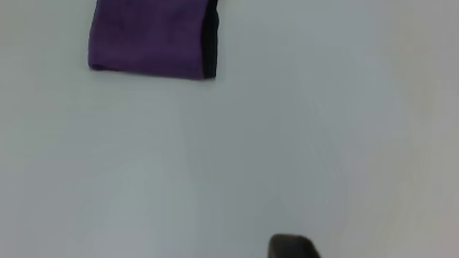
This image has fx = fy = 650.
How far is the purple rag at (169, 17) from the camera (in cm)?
59.2
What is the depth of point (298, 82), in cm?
56.9
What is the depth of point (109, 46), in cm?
57.3
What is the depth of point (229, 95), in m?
0.561
